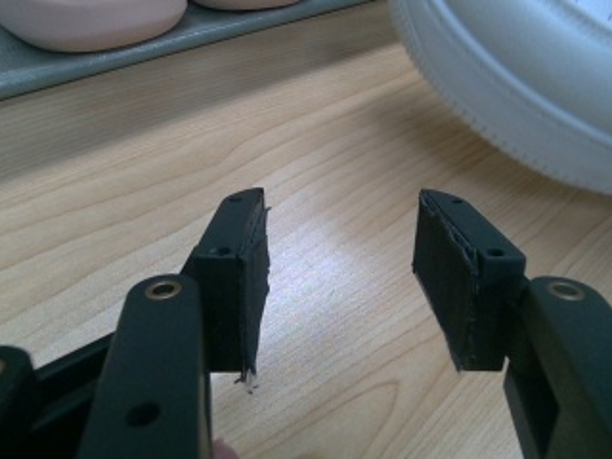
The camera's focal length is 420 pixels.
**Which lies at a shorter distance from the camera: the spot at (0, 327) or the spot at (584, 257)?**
The spot at (0, 327)

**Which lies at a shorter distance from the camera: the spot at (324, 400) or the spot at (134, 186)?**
The spot at (324, 400)

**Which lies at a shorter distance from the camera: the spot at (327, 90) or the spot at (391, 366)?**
The spot at (391, 366)

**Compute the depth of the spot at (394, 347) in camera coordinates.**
164 mm

